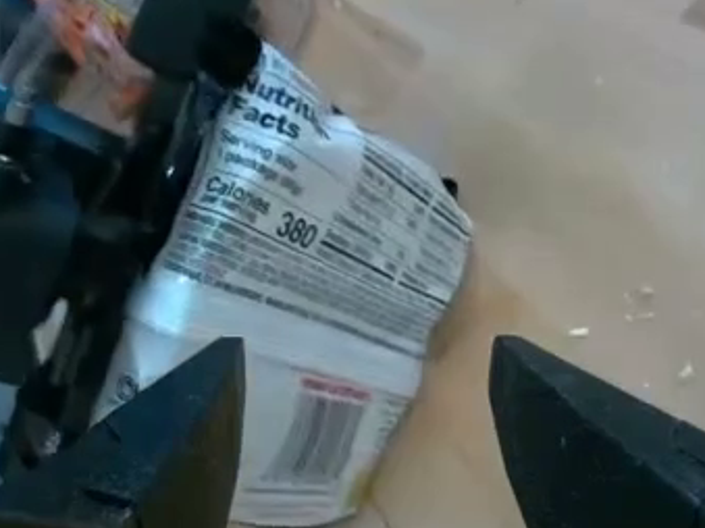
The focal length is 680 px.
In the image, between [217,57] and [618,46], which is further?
[618,46]

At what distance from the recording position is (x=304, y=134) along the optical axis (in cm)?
16.0

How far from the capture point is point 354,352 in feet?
0.63

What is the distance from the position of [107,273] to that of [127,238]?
10 millimetres

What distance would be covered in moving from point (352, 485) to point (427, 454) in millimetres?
25

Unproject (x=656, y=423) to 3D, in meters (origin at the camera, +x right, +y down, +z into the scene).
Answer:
(0.034, 0.018, 0.078)

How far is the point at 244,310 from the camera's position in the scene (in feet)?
0.55

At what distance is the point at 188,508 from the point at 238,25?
0.443ft

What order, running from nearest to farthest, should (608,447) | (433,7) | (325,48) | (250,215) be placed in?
(608,447), (250,215), (433,7), (325,48)

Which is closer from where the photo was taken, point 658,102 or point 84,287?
point 84,287

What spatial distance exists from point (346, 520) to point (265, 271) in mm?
99

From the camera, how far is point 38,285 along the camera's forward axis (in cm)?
15.4

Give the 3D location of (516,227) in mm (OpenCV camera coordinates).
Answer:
(50, -11, 210)

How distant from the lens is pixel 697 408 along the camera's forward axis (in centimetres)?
16.1

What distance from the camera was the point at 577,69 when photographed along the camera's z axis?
213 millimetres

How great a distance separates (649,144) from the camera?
18.9 centimetres

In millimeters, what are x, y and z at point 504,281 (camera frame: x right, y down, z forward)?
(45, 5, 207)

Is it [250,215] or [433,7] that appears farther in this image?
[433,7]

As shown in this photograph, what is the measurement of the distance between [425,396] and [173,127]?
0.11 m

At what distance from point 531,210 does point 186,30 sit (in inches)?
4.43

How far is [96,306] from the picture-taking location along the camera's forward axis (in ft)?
0.54

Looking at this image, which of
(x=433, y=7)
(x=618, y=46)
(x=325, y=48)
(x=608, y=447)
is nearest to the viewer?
(x=608, y=447)

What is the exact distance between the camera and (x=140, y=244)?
6.38 inches
